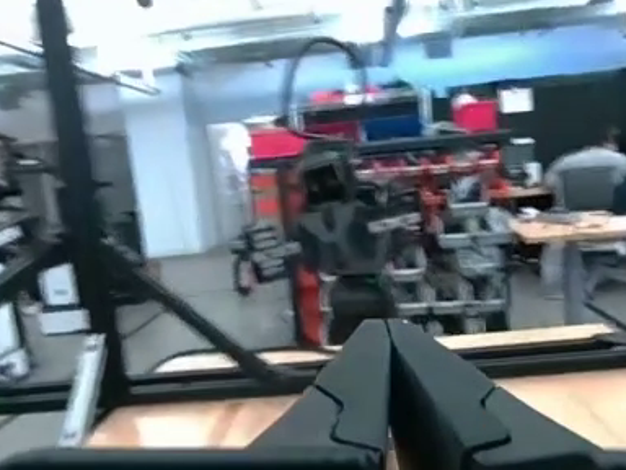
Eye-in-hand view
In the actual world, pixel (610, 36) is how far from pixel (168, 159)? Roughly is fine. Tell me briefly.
Estimated: 4.1 meters.
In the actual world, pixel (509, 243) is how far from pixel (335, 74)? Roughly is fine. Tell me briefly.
Estimated: 2.8 meters.
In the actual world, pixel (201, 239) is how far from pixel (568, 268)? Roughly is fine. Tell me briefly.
Estimated: 3.6 meters.
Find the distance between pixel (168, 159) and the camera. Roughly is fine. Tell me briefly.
Estimated at 5.2 meters.
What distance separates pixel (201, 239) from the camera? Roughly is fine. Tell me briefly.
Looks like 5.2 meters.
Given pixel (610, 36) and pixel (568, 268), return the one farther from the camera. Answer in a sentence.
Pixel (610, 36) is more distant.
